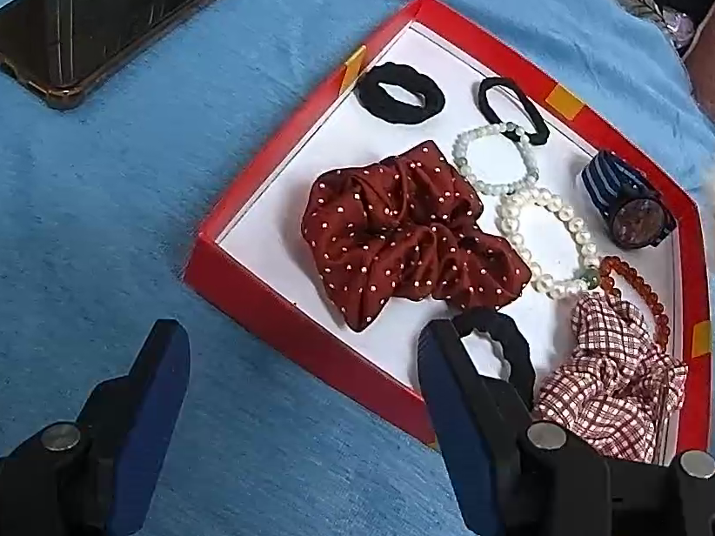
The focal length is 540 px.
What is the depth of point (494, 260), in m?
0.212
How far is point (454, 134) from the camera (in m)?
0.295
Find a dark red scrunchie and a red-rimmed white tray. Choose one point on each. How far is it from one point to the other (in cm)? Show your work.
Dark red scrunchie: pixel (394, 225), depth ≈ 19.8 cm
Red-rimmed white tray: pixel (457, 56), depth ≈ 34.7 cm
Offset across the image ≈ 12.6 cm
Depth offset = 34.7 - 19.8 = 14.9 cm
Distance = √(offset across the image² + depth offset²) = √(12.6² + 14.9²) = 19.5 cm
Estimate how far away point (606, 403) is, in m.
0.181
